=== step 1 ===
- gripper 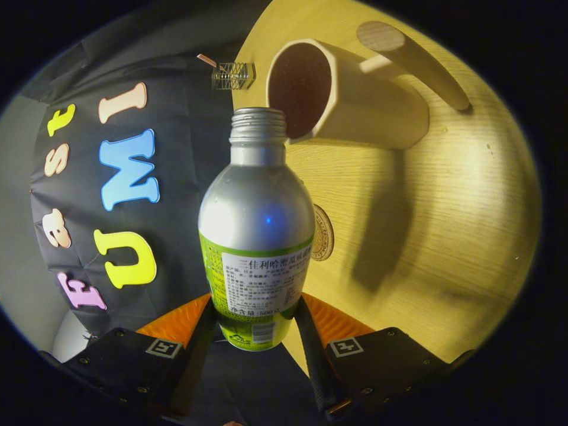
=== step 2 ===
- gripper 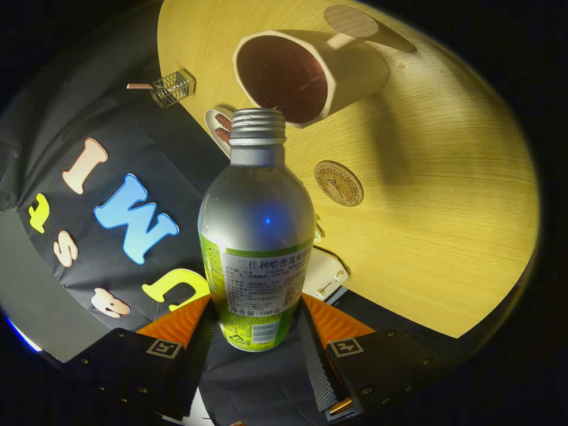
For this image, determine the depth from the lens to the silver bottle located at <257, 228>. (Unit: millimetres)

Roughly 78 mm.

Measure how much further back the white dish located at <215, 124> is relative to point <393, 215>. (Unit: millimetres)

Roughly 162 mm.

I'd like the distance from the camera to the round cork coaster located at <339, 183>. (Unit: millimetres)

Roughly 322 mm.

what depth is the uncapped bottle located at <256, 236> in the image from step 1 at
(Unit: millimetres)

Roughly 79 mm.

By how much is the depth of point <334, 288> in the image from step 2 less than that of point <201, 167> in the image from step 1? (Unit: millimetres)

165 mm.

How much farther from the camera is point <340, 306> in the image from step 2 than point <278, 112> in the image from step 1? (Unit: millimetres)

778 mm.

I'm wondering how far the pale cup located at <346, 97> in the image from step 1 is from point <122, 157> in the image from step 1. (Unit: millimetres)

Roughly 834 mm.

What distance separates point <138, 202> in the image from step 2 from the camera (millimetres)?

Roughly 603 mm.

